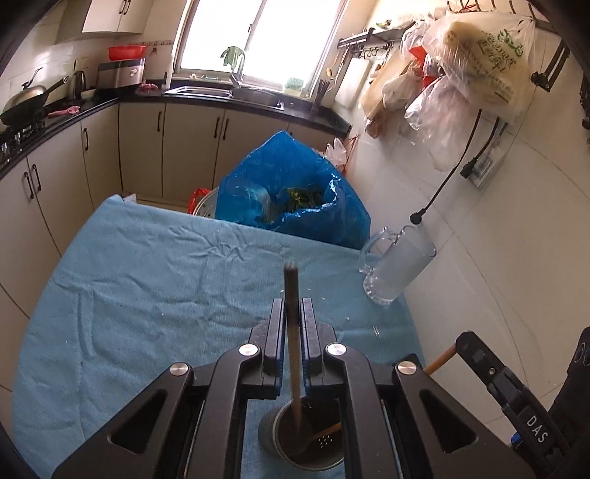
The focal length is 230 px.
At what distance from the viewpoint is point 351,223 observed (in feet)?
2.098

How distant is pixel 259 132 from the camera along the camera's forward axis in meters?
1.166

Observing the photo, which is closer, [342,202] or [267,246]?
[267,246]

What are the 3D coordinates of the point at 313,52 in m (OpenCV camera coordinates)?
(0.160, -1.508, 1.268)

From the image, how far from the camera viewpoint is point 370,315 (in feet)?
1.306

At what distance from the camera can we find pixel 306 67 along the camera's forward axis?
1368mm

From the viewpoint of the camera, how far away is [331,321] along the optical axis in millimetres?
363

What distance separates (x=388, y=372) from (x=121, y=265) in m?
0.393

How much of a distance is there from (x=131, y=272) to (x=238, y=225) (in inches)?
9.16

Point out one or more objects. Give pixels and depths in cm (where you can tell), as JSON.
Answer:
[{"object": "hanging plastic bag", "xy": [486, 55]}, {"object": "chopstick", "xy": [291, 313], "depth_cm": 11.7}]

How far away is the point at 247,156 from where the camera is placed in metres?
0.580

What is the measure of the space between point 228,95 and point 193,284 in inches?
51.14

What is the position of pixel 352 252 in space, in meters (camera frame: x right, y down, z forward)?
(0.140, 0.013, 0.517)

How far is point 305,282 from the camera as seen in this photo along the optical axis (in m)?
0.408

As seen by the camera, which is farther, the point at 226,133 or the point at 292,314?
the point at 226,133

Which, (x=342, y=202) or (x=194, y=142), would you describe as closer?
(x=342, y=202)

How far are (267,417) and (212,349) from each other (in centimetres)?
11.7

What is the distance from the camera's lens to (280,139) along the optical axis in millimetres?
598
